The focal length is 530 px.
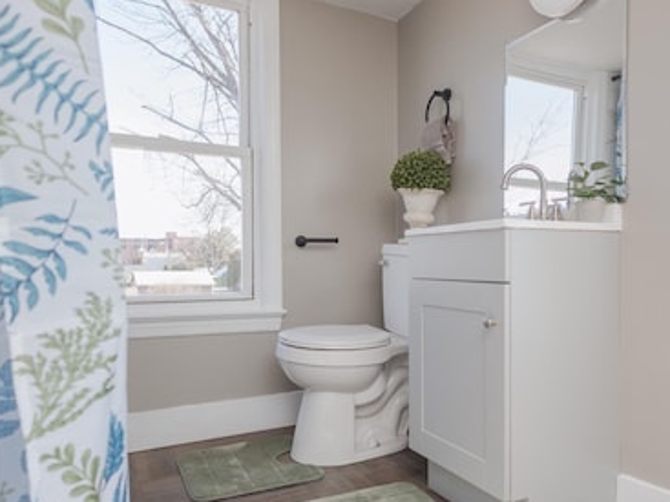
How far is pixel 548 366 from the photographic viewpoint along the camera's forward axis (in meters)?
1.40

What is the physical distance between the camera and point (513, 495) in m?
1.33

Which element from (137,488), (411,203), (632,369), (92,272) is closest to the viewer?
(92,272)

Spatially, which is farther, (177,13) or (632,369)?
(177,13)

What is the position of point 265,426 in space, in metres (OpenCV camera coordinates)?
(-0.32, 0.84, 2.55)

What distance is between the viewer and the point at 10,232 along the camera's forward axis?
0.52 metres

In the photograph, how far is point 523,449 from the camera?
1.36m

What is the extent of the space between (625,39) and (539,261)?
0.77 metres

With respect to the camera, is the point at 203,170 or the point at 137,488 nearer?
the point at 137,488

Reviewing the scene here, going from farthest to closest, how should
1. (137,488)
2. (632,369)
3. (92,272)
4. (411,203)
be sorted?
(411,203), (137,488), (632,369), (92,272)

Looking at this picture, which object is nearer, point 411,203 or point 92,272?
point 92,272

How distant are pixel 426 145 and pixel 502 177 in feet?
1.86

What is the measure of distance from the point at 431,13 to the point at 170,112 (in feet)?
4.28

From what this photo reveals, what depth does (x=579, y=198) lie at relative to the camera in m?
1.61

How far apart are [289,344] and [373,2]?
1754mm

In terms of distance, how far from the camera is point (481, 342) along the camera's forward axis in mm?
1461

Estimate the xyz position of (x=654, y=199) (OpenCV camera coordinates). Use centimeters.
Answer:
(93, -15, 144)

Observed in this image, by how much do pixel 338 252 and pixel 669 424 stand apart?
173 centimetres

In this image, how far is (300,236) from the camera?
8.71ft

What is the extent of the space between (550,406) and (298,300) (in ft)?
4.88

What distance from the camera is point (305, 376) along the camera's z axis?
80.3 inches

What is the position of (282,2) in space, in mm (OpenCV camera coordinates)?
(-230, -1175, 2680)

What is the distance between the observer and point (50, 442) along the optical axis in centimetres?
52
